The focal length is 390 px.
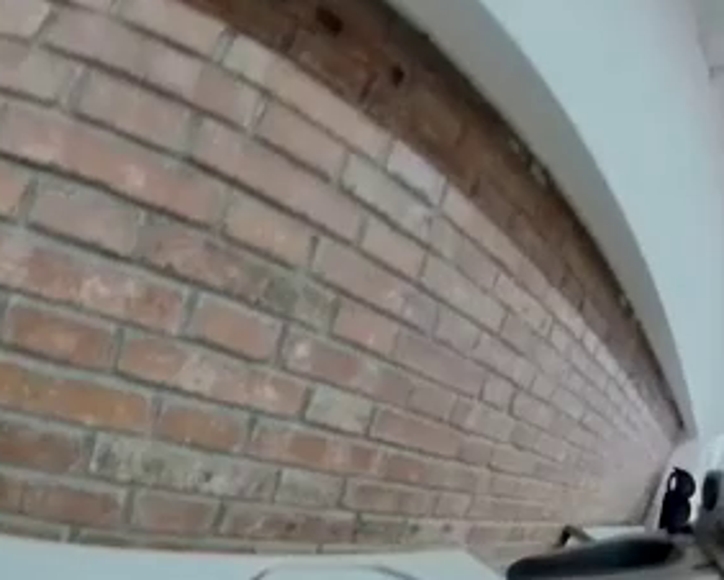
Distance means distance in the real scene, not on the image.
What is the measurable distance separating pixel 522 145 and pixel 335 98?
0.418 metres

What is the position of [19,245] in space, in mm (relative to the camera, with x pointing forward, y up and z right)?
(291, 64, -317)

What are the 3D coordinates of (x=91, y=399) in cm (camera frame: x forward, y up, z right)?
(32.6, -10.1, -27.7)

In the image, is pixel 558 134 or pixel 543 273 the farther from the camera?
pixel 543 273

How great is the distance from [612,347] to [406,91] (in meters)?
0.999

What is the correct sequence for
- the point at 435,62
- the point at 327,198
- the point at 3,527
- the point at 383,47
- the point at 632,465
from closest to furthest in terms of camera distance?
the point at 3,527
the point at 327,198
the point at 383,47
the point at 435,62
the point at 632,465

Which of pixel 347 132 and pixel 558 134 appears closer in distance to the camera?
pixel 347 132

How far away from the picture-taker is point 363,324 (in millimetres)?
543

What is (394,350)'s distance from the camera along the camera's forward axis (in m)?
0.581

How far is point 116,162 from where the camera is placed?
1.146 ft

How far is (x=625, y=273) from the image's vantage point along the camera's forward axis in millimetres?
962

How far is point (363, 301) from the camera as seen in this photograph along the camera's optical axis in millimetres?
541

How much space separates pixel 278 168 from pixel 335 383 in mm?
284

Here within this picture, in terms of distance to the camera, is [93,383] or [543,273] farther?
[543,273]

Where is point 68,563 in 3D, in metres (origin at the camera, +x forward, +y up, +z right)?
(0.195, -0.205, -0.227)

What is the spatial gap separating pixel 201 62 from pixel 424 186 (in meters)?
0.344

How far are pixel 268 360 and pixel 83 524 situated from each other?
29.9 cm

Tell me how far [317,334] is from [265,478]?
0.203 metres

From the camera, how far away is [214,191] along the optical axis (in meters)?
0.413

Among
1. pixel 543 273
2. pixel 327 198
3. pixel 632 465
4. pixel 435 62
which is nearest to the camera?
pixel 327 198

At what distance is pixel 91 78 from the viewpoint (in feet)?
1.086

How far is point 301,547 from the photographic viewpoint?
0.492 metres

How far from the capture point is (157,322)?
37.4 centimetres
